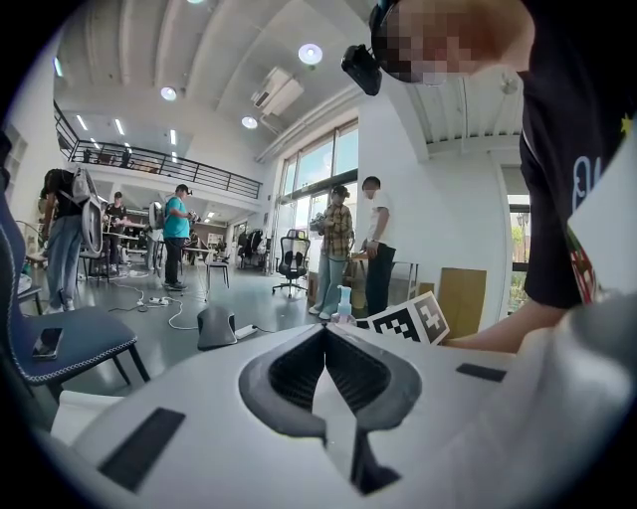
Query: What distance separates the bottle at pixel (342, 304) from the camera? Answer in cm. A rough figure will do. Spell it out.
Result: Twenty-eight centimetres.
Query: Farther one, point (266, 272) or point (252, 157)?
Result: Point (252, 157).
Query: By how much does the camera's distance to point (215, 220) exceed its distance to point (441, 209)? Answer in cm. A rough figure will do. Spell it out.
Result: Three hundred ninety-three centimetres.
Query: depth of point (228, 126)
Answer in cm. A rough figure will do. Spell it out.
Result: Four hundred twelve centimetres.
Query: What distance separates point (362, 269) from the camera? Answer in cm. A rough figure will do. Spell it out.
Result: Two hundred seventeen centimetres.
Query: the camera and point (261, 252) more than 600 centimetres apart? (Y/N)
Result: N.
Query: Using depth, how far is the bottle at pixel (342, 304) from point (362, 269)? Answer in cm. A rough figure will do. Spell it out.
Result: One hundred ninety-eight centimetres.
